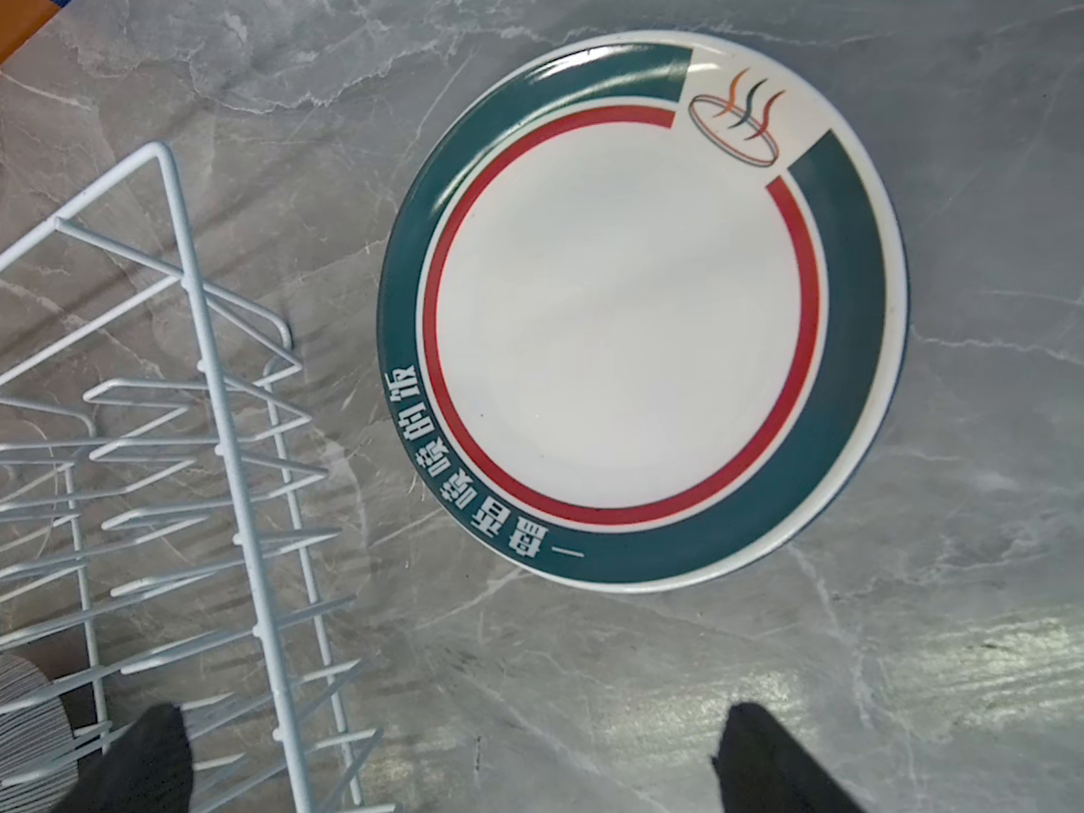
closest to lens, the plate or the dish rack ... The plate
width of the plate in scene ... 18.0 centimetres
